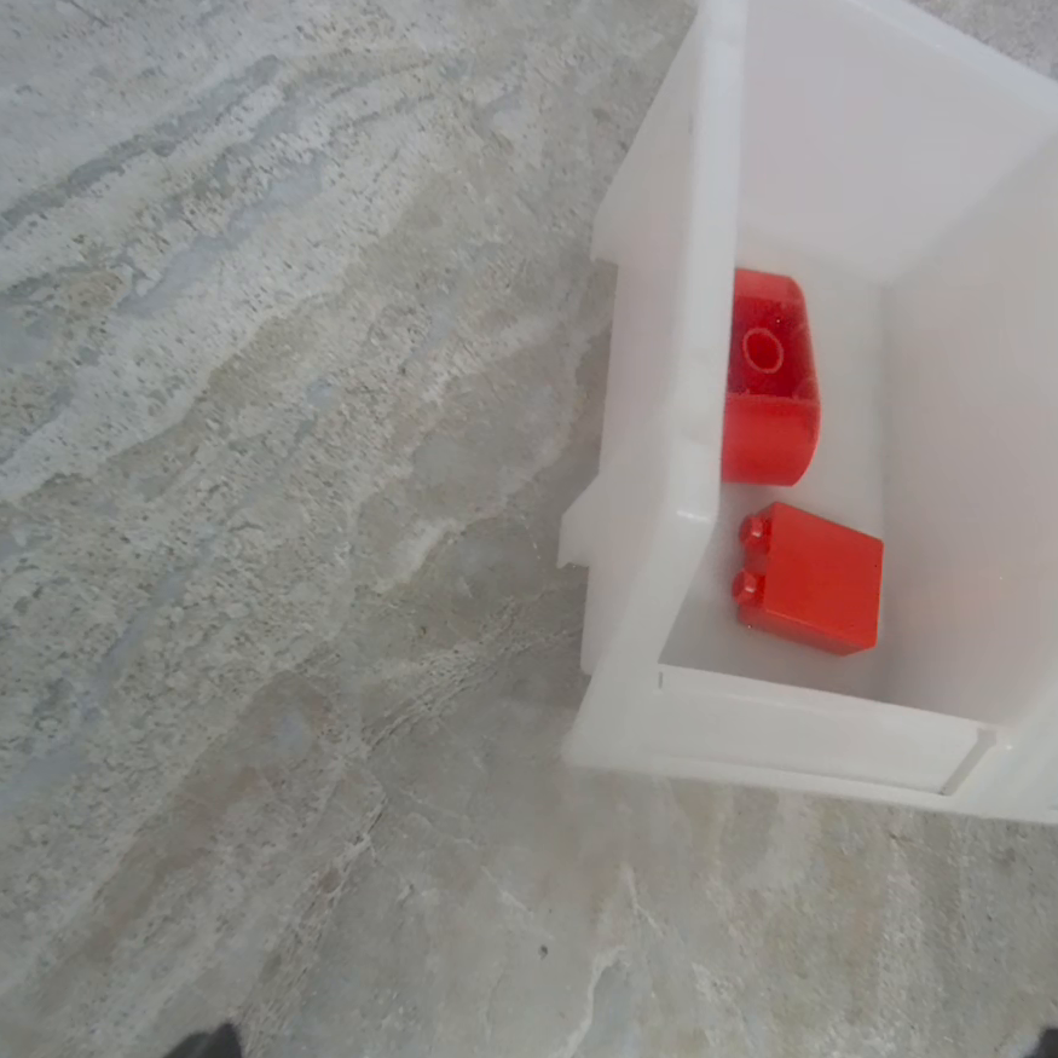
Sliding the red lego at (808, 593) straight sideways out of the frame, which way is the shorter trip, right or left? Answer: right
Should the operator aim the camera further right or left to push the red lego at (808, 593) out of the frame sooner? Answer: left
